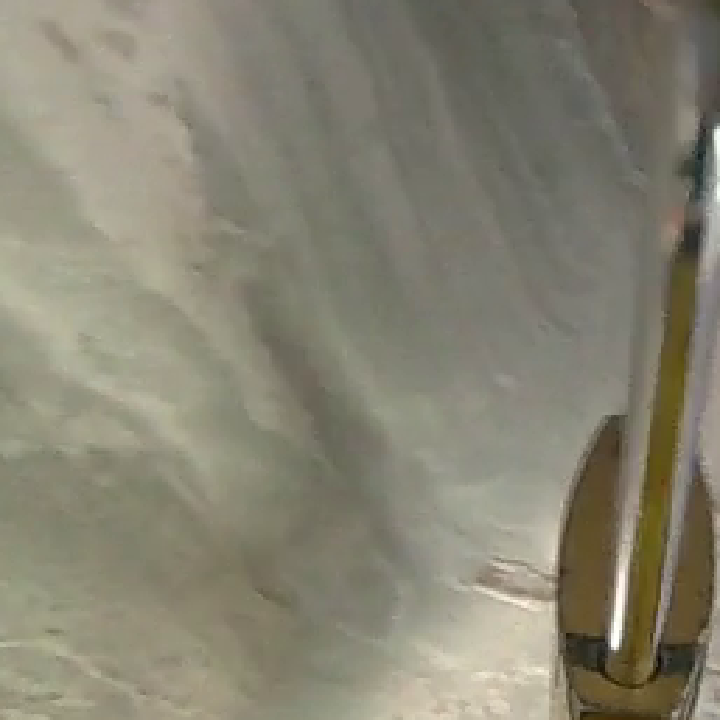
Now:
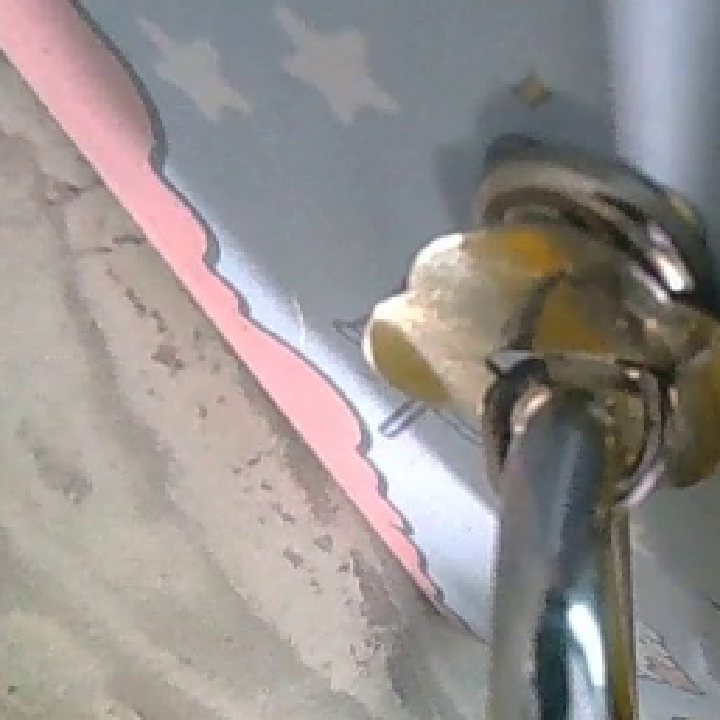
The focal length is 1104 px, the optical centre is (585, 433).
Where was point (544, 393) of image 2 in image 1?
moved
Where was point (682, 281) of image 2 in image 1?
moved
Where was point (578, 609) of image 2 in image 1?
moved
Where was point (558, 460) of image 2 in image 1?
moved
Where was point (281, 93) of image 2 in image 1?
out of view
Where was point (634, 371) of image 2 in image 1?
moved
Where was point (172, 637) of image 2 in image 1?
out of view
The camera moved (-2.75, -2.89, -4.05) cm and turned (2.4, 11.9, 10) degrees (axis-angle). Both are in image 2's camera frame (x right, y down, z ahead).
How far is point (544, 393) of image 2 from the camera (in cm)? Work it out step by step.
Same point in image 1: it moved, so can't triangulate
Depth by eye: about 6.4 cm
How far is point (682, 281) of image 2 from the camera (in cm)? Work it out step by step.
Same point in image 1: it moved, so can't triangulate
Depth by eye: about 6.5 cm
